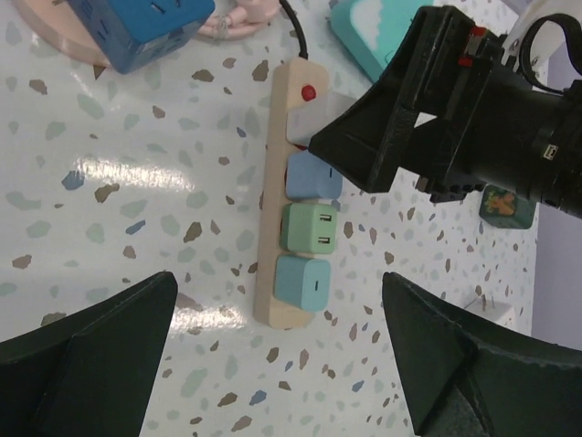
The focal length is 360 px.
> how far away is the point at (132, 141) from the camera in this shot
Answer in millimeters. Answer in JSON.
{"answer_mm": 277}
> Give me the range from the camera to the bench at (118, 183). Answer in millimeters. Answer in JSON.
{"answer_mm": 272}
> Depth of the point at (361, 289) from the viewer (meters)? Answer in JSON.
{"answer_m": 0.416}
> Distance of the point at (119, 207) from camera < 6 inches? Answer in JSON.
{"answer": false}
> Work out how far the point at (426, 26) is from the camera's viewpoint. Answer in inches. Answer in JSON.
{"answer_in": 6.9}
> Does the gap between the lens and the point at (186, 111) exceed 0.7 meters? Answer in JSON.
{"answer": false}
